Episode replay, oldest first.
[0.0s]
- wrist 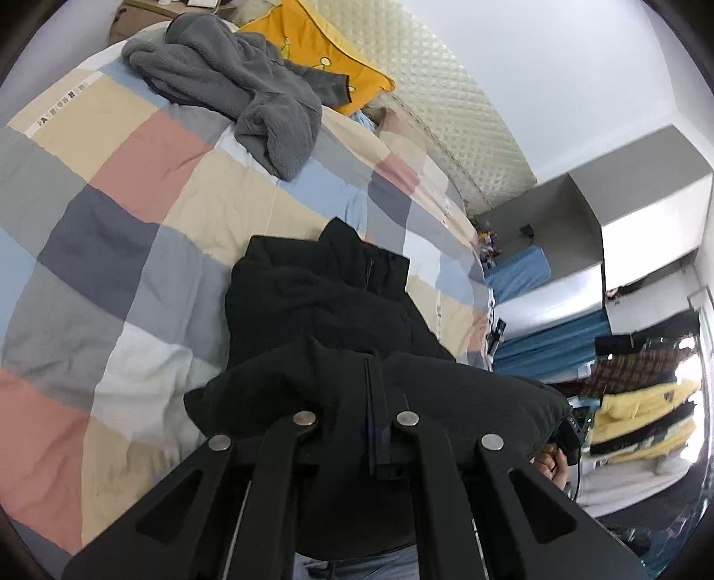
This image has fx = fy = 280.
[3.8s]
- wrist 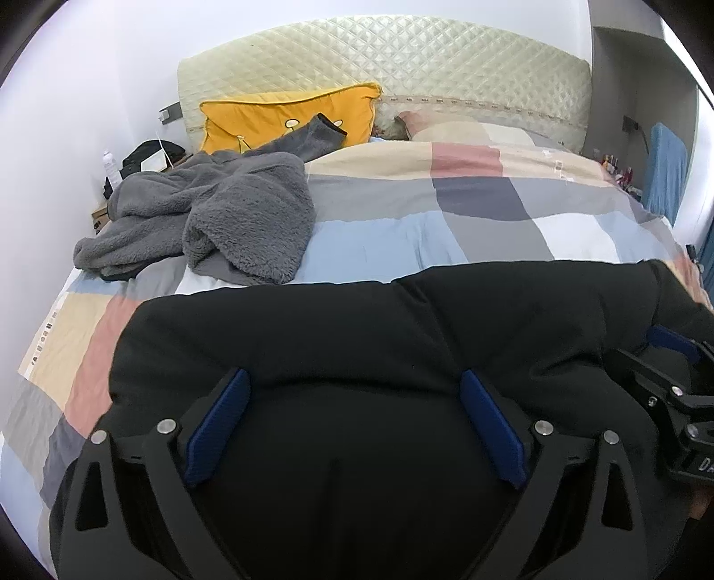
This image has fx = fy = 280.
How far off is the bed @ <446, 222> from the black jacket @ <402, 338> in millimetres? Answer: 334 mm.
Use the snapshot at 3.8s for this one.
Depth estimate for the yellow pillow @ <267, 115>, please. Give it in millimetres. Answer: 724 mm.
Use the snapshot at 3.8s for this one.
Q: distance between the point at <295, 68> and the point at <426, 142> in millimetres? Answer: 598 mm.
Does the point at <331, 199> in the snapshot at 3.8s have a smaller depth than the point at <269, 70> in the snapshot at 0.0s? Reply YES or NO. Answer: YES.
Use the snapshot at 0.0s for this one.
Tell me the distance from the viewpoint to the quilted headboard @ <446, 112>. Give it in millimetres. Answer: 1021 mm.
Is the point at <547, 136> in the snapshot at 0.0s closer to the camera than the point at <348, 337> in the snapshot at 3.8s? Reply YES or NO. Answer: NO.
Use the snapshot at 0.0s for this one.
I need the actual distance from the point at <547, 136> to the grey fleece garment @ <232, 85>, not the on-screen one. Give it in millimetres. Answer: 1526 mm.
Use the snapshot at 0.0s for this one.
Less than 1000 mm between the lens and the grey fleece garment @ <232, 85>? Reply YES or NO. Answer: YES.
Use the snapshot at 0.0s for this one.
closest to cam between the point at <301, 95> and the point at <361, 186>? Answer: The point at <301, 95>.
